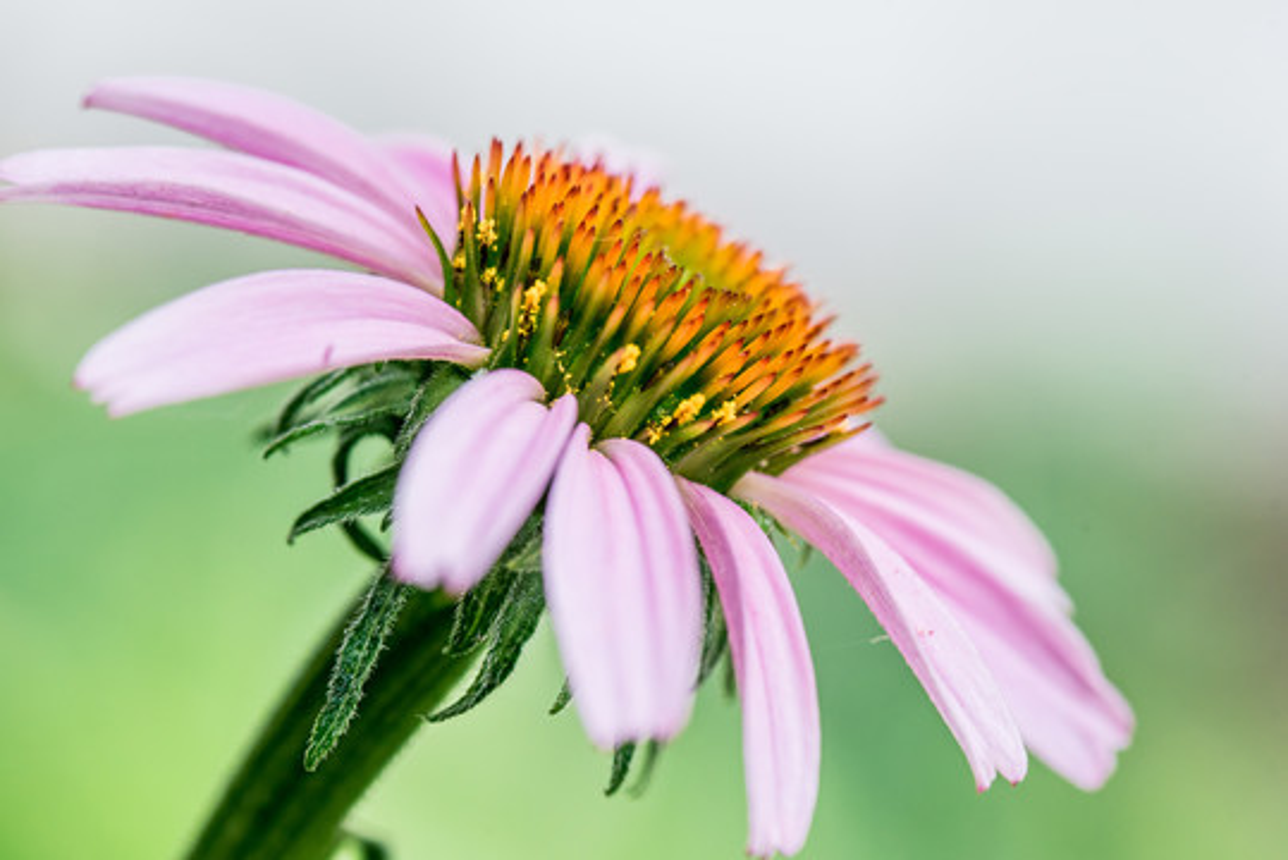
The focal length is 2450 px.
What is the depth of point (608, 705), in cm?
13.5
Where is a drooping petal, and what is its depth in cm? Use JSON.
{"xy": [268, 338], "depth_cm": 15.0}
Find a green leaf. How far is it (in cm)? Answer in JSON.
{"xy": [354, 665], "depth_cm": 15.7}
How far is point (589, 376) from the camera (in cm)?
17.1
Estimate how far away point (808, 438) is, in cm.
18.4
